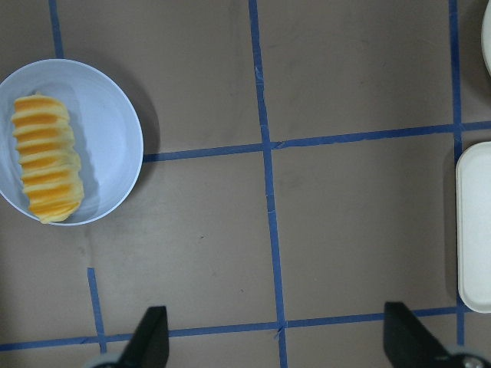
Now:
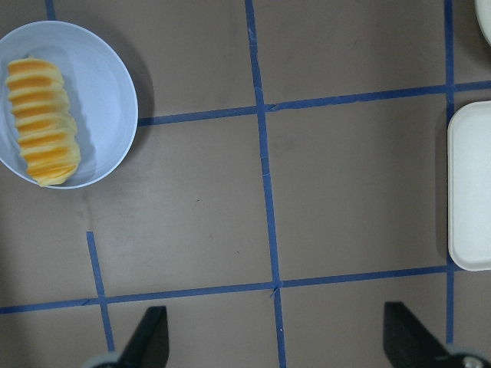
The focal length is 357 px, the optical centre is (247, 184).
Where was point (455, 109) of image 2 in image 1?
[463, 148]
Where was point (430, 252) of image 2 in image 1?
[439, 293]
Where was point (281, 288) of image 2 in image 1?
[287, 328]
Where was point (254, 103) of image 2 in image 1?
[260, 141]
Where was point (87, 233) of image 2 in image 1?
[88, 269]
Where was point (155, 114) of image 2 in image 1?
[160, 150]
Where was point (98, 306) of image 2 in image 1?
[97, 344]
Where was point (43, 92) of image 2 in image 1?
[48, 129]
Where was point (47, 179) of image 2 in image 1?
[50, 216]
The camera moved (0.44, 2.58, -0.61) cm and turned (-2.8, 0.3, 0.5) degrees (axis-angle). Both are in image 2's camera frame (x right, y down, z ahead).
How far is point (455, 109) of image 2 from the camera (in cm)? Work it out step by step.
Same point in image 1: (463, 148)
Lens distortion: small
Corrected for the turn = (463, 148) rotated by (2.8, -0.3, -0.5) degrees = (461, 129)
Disparity in y = 129 - 109 = 20 px
Pixels from centre = 129 - 184 = -55 px
Depth = (focal length · move down - pixels from centre · move ahead) / disparity = (357 · 2.58 - (-55) · (-0.61)) / 20 = (921.06 - 33.55) / 20 = 887.51 / 20 = 44.4 cm
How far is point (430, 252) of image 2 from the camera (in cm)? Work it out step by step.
Same point in image 1: (439, 293)
Lens distortion: small
Corrected for the turn = (439, 293) rotated by (2.8, -0.3, -0.5) degrees = (435, 272)
Disparity in y = 272 - 252 = 20 px
Pixels from centre = 272 - 184 = 88 px
Depth = (focal length · move down - pixels from centre · move ahead) / disparity = (357 · 2.58 - 88 · (-0.61)) / 20 = (921.06 - (-53.68)) / 20 = 974.74 / 20 = 48.7 cm
